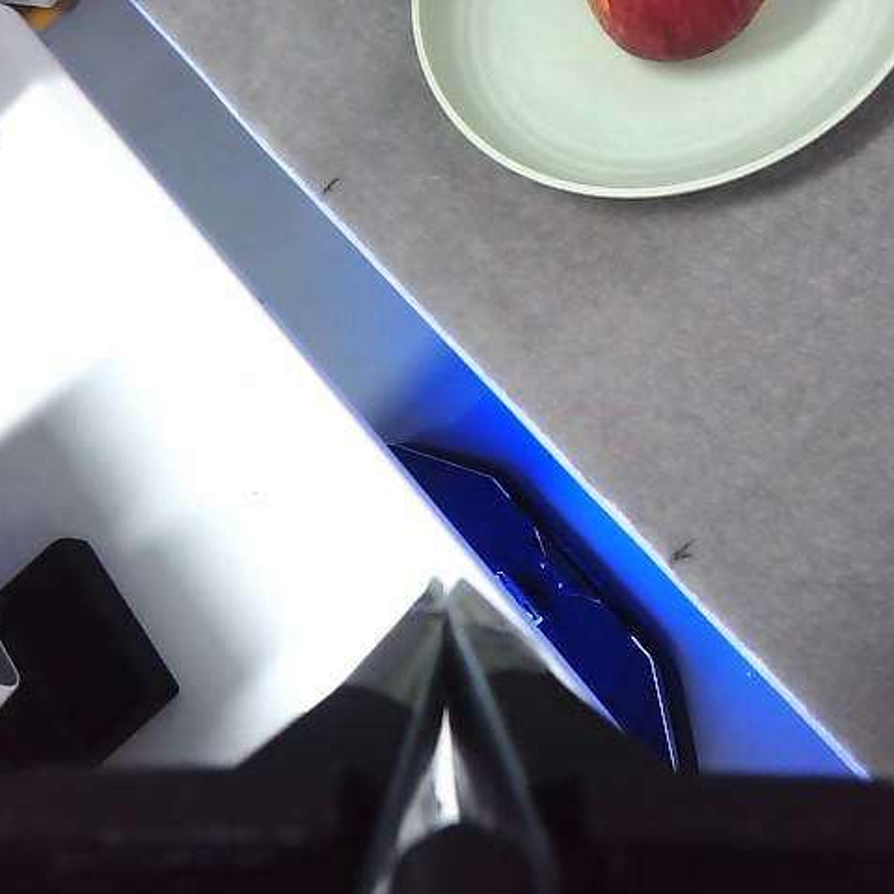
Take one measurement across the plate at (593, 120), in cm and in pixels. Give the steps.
Actual size ≈ 16.1 cm
Edges: (436, 98), (865, 98)
Size in pixels = 865 - 436 = 429 px
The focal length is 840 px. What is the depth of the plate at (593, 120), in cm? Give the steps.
Distance = focal length × actual size / size in pixels = 840 × 16.1 / 429 = 31.5 cm
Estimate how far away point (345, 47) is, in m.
0.389
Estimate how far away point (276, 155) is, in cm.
38.8
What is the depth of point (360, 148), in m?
0.377
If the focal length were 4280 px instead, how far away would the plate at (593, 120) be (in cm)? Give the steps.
Distance = focal length × actual size / size in pixels = 4280 × 16.1 / 429 = 160.6 cm
